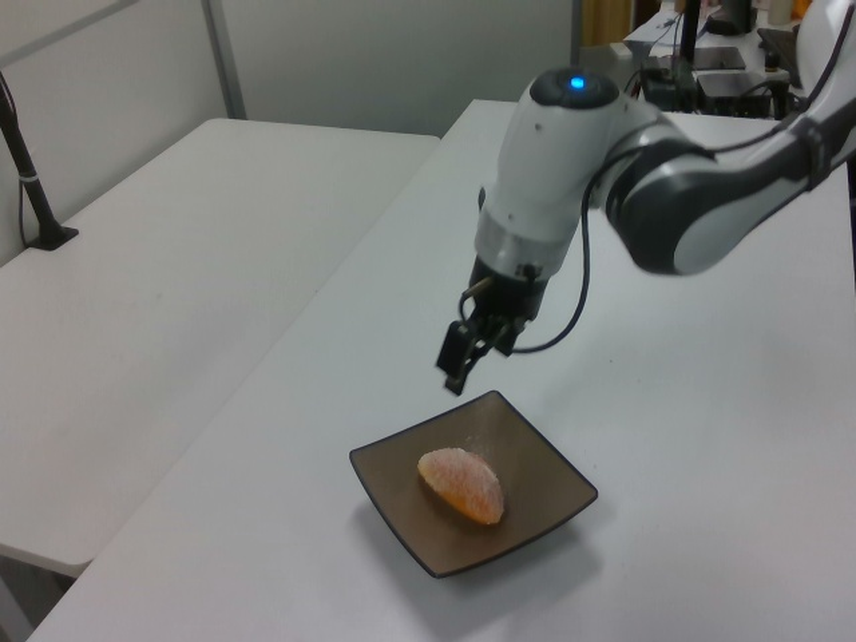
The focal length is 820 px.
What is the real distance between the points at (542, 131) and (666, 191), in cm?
11.0
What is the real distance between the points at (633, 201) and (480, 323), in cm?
20.3
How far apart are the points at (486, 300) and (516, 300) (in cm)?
3.0
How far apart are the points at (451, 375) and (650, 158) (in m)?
0.282
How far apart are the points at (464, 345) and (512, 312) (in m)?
0.056
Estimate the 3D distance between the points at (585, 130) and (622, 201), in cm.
7.5
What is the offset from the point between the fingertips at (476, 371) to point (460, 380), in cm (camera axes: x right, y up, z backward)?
-2.0, -0.6, 5.2
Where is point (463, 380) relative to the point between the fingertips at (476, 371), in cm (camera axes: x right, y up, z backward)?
-1.7, -0.6, 5.5
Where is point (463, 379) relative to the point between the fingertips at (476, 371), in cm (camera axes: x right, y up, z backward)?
-1.7, -0.5, 5.6
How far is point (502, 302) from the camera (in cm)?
77.7
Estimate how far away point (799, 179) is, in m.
0.668
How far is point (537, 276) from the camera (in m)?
0.746
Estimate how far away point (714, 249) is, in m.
0.660
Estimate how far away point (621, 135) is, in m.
0.695
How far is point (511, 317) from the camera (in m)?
0.788
